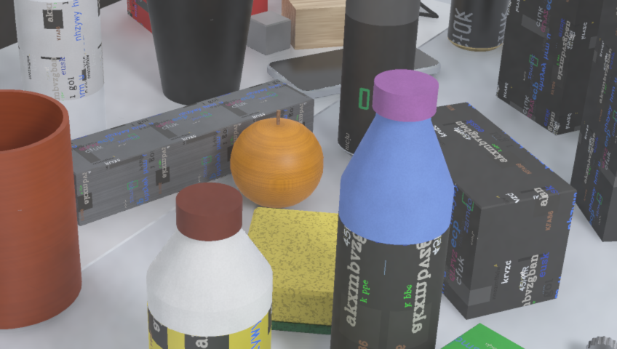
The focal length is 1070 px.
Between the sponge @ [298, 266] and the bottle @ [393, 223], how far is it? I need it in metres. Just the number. 0.134
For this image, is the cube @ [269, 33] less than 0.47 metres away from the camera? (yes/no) no
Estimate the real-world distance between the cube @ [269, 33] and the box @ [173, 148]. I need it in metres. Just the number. 0.260
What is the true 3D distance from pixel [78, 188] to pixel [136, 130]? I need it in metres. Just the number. 0.071
